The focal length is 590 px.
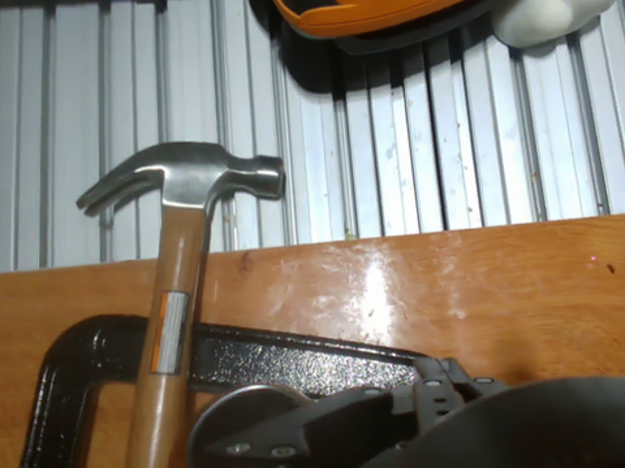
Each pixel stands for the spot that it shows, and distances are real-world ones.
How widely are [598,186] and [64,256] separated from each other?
0.396 m

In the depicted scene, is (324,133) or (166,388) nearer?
(166,388)

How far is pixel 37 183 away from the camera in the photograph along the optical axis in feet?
1.497

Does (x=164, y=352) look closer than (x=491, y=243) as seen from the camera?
Yes

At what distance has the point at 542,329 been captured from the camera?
1.328ft

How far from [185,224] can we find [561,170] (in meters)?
0.275

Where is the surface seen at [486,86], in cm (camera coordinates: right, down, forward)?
(13.3, -11.3, 44.6)

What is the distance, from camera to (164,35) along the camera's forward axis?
475mm

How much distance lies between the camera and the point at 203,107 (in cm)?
45.9

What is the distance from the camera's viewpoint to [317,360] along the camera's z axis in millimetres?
402

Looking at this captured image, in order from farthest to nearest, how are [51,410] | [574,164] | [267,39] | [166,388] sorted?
[267,39] > [574,164] > [51,410] > [166,388]

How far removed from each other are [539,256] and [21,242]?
379 millimetres

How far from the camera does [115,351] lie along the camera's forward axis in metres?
0.410

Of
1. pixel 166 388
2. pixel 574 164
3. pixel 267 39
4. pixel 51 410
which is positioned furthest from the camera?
pixel 267 39

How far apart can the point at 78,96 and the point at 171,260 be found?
0.165 meters

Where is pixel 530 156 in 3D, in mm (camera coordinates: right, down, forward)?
(164, -58, 436)

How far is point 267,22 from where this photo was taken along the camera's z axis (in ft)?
1.535

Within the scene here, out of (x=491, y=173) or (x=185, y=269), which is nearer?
(x=185, y=269)

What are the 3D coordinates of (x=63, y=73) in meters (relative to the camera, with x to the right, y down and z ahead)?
(-0.195, -0.126, 0.473)

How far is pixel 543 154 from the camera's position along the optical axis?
0.433 meters

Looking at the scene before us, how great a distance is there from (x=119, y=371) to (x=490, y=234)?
0.276 metres

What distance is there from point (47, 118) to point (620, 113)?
436 millimetres

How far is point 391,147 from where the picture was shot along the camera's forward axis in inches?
17.40
